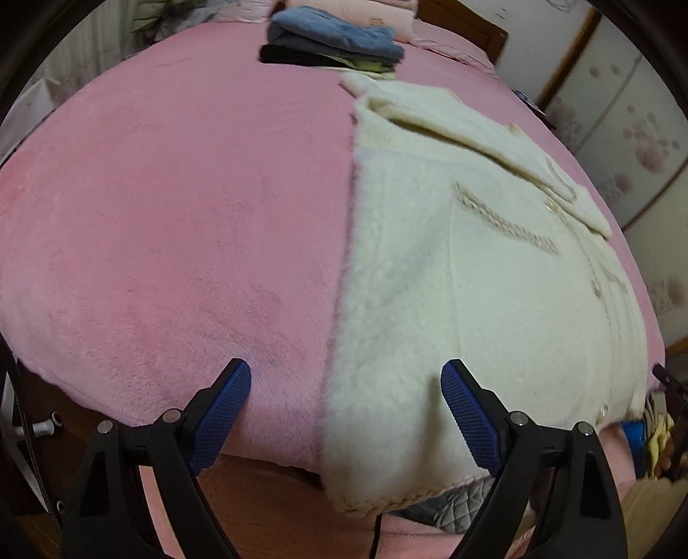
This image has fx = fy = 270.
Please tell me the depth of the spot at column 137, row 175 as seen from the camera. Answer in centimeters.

~17 centimeters

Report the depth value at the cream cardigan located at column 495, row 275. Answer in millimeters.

~160 millimeters

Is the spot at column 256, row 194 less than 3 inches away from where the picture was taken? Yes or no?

no

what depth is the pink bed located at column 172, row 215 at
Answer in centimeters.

~16 centimeters

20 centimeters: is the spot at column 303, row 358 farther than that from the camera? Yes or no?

no

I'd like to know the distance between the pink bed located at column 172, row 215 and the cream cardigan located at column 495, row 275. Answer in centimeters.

~23 centimeters

